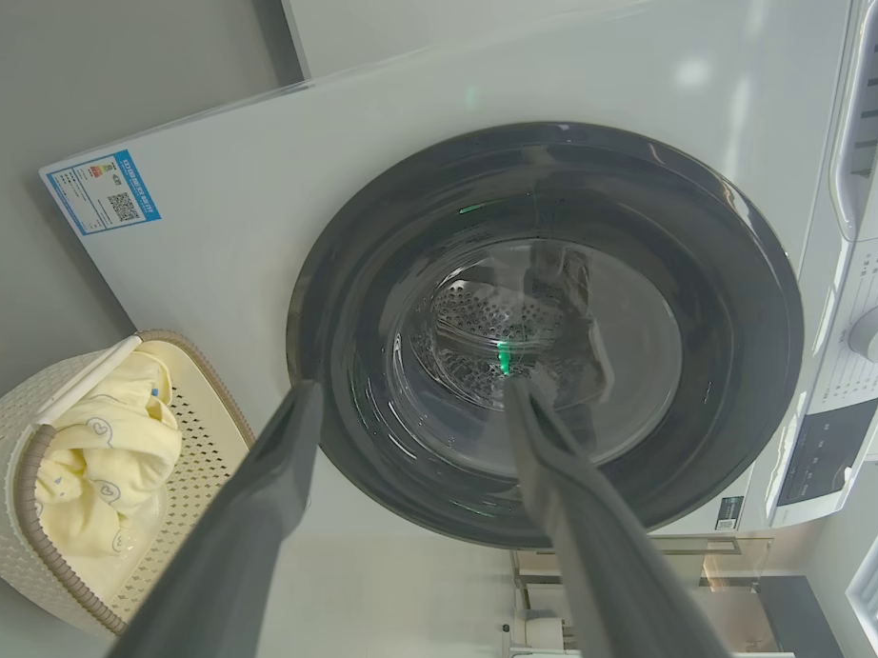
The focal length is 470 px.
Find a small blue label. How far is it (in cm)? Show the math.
Location: (100, 188)
Endpoints: (92, 159), (114, 228)
Size in pixels = √((114 − 92)² + (228 − 159)²) = 72 px
Actual size ≈ 6.3 cm
Depth = focal length × actual size ÷ size in pixels = 470 × 6.3 ÷ 72 = 41.1 cm
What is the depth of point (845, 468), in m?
0.50
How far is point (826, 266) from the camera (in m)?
0.39
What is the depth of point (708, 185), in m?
0.35
